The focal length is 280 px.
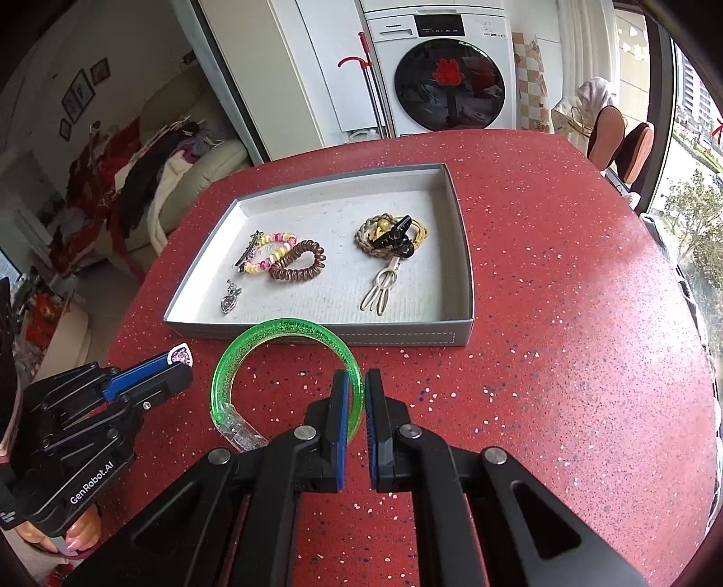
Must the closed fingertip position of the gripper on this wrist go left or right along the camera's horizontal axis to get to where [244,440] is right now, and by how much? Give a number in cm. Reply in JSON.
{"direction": "left", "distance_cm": 5.1}

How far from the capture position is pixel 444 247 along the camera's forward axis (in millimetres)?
246

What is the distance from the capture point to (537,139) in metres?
0.34

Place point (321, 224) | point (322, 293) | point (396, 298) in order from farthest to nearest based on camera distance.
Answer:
point (321, 224), point (322, 293), point (396, 298)

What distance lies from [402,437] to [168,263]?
18.31 inches

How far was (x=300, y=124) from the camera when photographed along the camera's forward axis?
90.8 centimetres

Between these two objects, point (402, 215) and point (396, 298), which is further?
point (402, 215)

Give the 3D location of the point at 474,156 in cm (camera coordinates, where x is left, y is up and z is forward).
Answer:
(-17.7, 22.4, 33.8)

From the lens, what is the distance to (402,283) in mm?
233

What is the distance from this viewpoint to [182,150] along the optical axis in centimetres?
90.8

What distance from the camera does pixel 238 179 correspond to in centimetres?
49.8

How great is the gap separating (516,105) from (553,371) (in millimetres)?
1324

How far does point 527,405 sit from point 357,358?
0.427 feet

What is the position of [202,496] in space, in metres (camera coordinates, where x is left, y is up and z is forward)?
(0.037, -0.046, 0.049)

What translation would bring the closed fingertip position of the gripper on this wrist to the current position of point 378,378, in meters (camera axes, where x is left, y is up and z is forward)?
(-0.009, 0.009, -0.020)

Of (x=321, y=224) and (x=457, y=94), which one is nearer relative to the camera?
(x=321, y=224)

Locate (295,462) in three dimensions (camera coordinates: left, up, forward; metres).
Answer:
(0.016, -0.042, 0.066)

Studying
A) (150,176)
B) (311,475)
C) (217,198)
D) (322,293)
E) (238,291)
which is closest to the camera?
(311,475)

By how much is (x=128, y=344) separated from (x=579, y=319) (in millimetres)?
533

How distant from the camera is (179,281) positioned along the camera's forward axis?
13.55 inches

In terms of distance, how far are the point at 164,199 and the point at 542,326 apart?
1236 millimetres

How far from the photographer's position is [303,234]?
1.008ft

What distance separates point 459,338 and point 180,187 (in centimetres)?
112.7

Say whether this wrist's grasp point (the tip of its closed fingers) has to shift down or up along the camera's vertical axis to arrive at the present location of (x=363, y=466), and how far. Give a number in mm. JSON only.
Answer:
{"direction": "down", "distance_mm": 67}

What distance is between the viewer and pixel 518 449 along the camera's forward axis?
13.9cm

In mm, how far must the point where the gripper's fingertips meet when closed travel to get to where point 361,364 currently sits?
76

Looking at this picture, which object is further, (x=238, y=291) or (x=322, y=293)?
(x=238, y=291)
